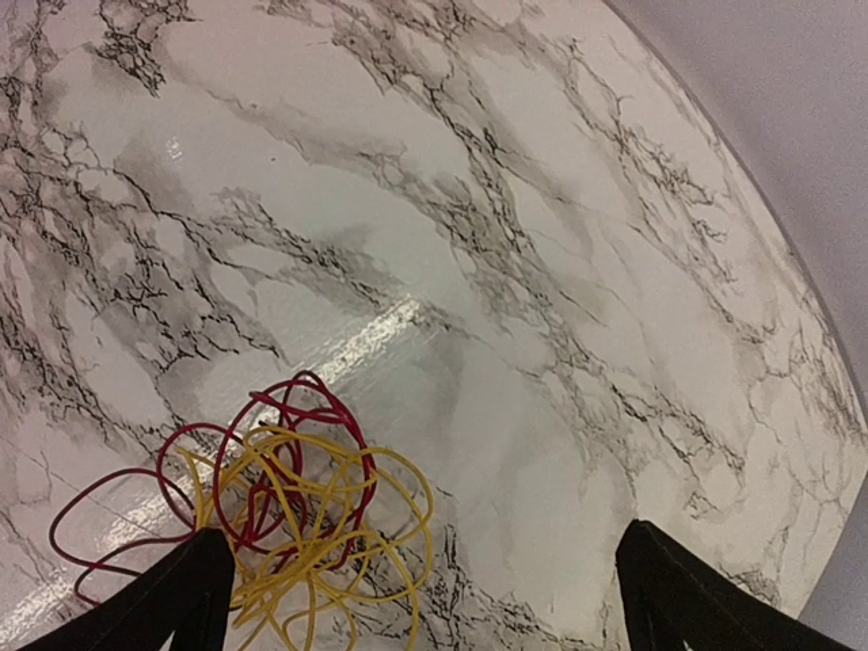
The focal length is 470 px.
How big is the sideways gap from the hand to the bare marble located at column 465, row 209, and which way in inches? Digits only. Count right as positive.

0.8

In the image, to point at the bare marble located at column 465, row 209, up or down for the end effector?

up

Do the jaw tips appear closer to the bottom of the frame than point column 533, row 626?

no

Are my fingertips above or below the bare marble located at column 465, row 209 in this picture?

below

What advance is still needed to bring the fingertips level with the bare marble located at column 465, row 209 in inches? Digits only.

6.4

